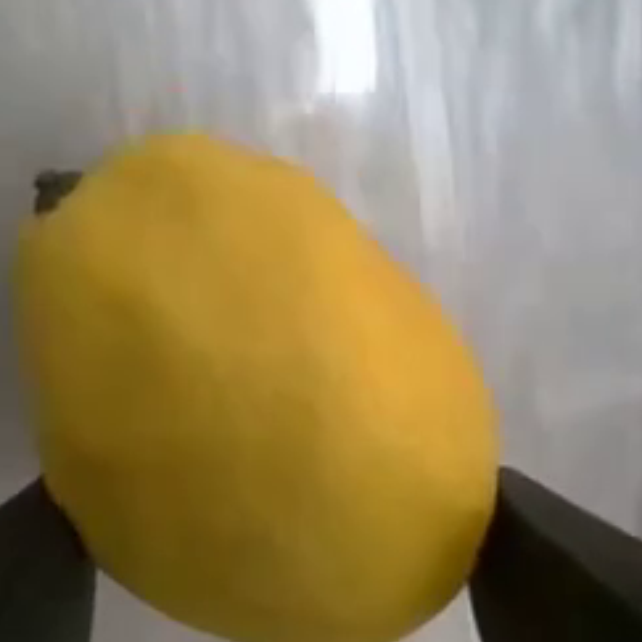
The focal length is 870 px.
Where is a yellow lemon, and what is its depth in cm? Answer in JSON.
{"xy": [268, 437], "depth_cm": 8.2}
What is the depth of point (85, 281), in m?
0.085
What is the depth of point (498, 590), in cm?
9.3
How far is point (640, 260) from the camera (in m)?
0.135
